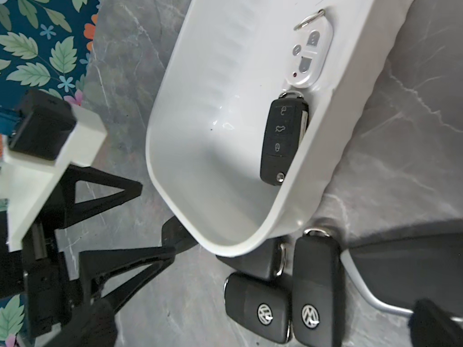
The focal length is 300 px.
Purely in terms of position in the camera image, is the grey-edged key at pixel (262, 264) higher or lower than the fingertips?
higher
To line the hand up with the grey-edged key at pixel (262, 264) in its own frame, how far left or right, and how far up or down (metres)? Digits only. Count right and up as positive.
0.007, -0.085
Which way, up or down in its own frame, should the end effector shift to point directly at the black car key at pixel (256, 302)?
down
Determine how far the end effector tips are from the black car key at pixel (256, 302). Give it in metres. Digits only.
0.135
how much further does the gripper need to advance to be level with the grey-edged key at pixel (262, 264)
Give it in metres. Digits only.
0.100
